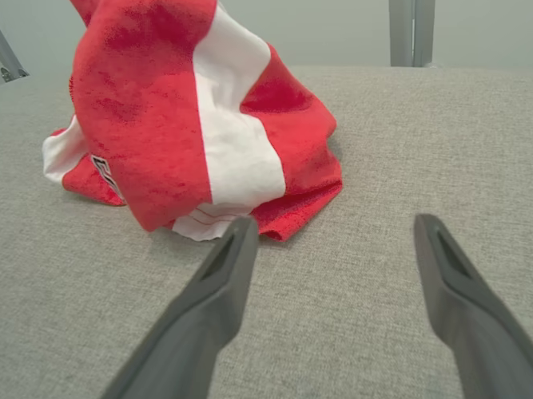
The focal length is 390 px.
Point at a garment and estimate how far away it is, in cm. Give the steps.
Position in the image: (191, 142)
Endpoints: (70, 90), (332, 117)
Apparent span = √((332 - 70)² + (117 - 90)²) = 263 px
Real span ≈ 13.7 cm
Depth = focal length × real span / apparent span = 390 × 13.7 / 263 = 20.3 cm
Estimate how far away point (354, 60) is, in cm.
70.8
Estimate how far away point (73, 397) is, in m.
0.17
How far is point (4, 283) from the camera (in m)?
0.22
